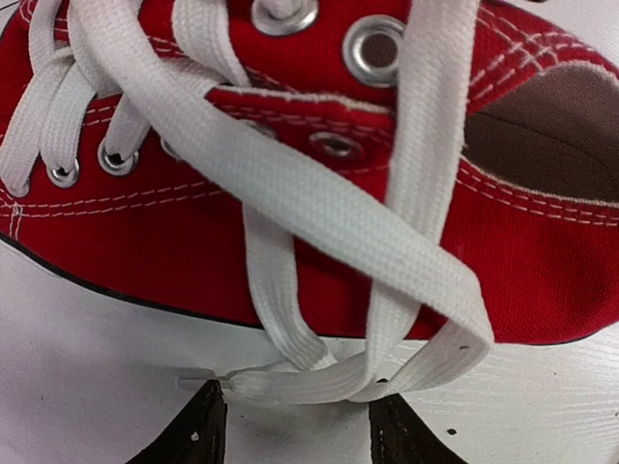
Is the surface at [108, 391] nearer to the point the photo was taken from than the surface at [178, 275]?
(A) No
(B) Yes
A
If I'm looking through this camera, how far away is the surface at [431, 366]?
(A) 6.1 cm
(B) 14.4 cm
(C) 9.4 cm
A
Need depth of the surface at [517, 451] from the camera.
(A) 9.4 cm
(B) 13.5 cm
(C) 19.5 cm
A
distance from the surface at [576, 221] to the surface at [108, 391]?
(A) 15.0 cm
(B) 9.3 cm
A
